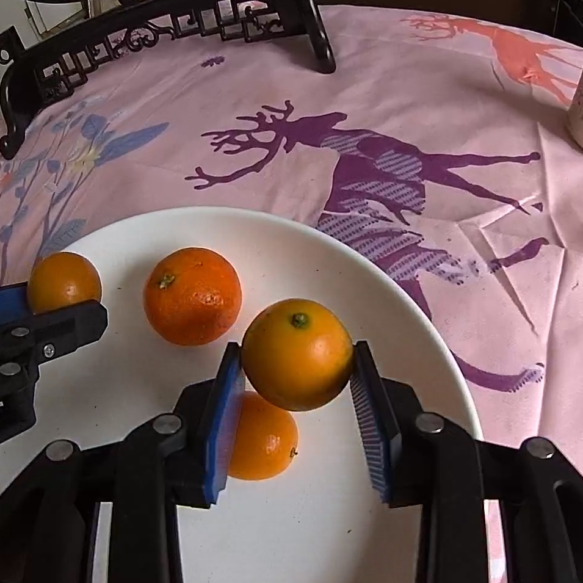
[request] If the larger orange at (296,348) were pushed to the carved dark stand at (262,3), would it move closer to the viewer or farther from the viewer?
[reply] Farther
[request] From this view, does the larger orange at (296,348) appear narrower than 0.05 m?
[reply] Yes
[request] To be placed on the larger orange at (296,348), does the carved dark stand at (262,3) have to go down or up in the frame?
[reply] Down
